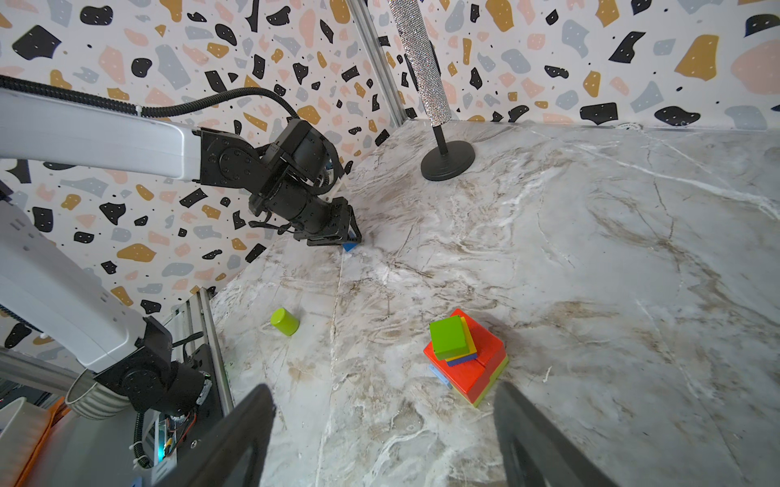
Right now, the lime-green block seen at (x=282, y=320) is 15.3 inches from the gripper tips.
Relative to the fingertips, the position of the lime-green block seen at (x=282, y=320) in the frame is higher.
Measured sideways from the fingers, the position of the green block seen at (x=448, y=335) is 2.4 inches right.
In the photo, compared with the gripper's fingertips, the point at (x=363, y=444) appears lower.
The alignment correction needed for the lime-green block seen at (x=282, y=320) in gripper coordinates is 6.2 inches left and 8.6 inches down.
